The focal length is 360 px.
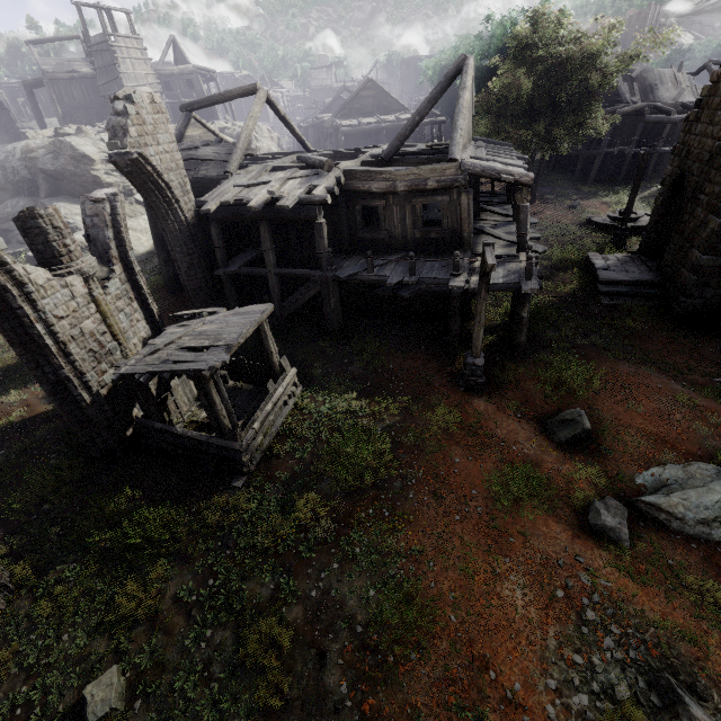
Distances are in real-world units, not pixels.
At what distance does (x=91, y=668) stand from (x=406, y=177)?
15.4 m

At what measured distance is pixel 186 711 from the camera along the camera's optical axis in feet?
19.7

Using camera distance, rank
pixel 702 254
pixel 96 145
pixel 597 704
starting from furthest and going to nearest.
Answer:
pixel 96 145 → pixel 702 254 → pixel 597 704

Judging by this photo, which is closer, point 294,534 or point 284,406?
point 294,534

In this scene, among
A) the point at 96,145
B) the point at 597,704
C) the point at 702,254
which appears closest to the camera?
the point at 597,704

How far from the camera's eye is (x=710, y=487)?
323 inches

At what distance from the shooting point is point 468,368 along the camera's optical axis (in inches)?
448

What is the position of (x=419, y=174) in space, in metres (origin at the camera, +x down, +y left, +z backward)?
(-6.68, -2.12, -12.92)

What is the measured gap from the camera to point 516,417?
10.7 m

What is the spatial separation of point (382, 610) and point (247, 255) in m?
13.9

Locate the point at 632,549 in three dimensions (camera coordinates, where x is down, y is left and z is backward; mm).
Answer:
(4010, -5781, -7660)

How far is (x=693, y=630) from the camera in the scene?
633 centimetres

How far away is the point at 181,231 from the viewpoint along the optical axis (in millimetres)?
14047

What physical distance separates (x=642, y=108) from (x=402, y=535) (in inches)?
1502

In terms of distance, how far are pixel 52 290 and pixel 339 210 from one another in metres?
9.72

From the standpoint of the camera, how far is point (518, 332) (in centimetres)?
1240

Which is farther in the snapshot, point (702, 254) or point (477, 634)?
point (702, 254)

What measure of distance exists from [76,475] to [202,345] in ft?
18.1

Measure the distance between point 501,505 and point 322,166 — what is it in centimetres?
1231

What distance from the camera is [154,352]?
9336 mm

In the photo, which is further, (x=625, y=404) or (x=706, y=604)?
(x=625, y=404)

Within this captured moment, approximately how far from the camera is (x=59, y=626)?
7105mm

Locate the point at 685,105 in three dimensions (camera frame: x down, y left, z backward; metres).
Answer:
(-21.09, -26.86, -29.80)
